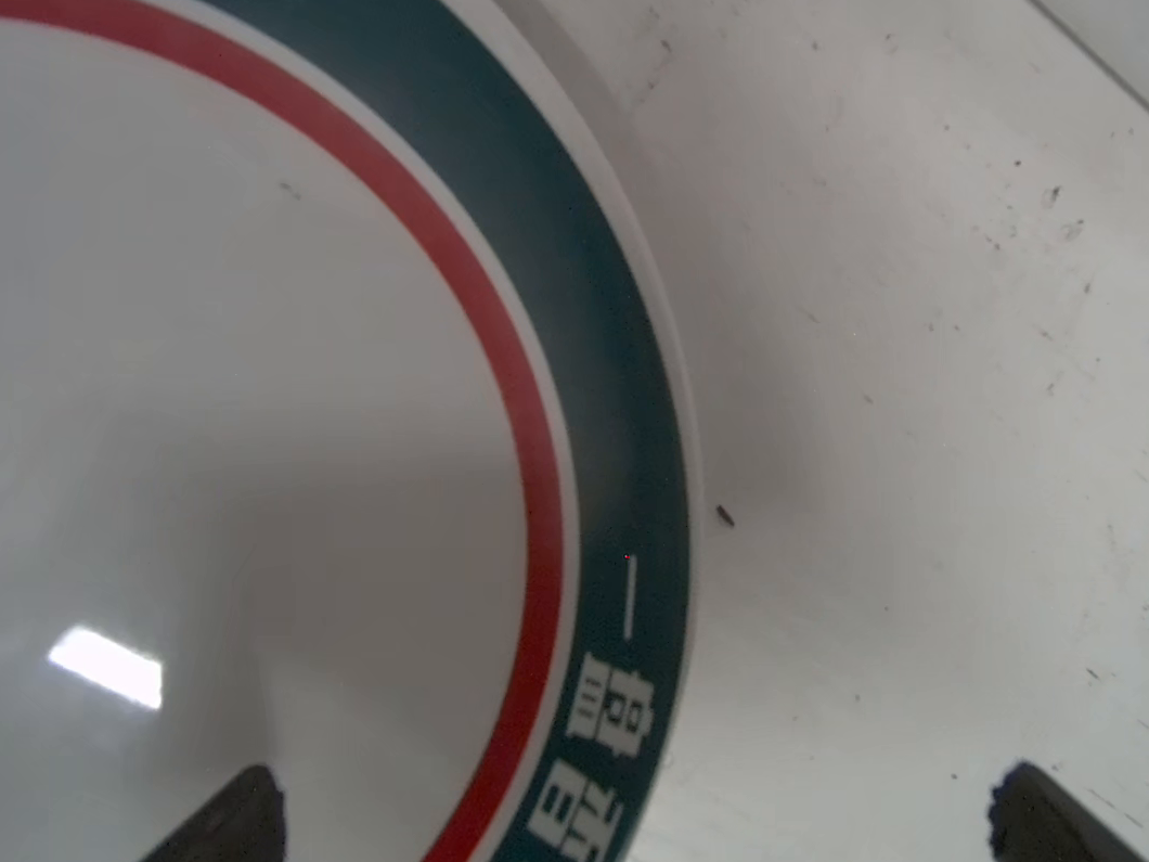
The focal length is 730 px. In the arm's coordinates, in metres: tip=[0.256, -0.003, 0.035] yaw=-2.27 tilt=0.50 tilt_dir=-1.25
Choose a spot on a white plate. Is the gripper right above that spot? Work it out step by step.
White plate: at (48, 369)
Where the gripper would land: (604, 756)
Offset right in the image ≈ -0.072 m
Offset up in the image ≈ 0.053 m
Image right, in the arm's axes = (cos(yaw), sin(yaw)) = (cos(-2.27), sin(-2.27)) = (-0.644, -0.765)
Image up, in the arm's axes = (-sin(yaw), cos(yaw)) = (0.765, -0.644)
Move = offset right · image right + offset up · image up = -0.072 · (-0.644, -0.765) + 0.053 · (0.765, -0.644) = (0.087, 0.021) m
Goal = tip + move = (0.256, -0.003) + (0.087, 0.021) = (0.343, 0.018) m
Length of the move = √(0.087² + 0.021²) = 0.089 m
Lined up (within 0.02 m)? 0.089 ≥ 0.02, so no
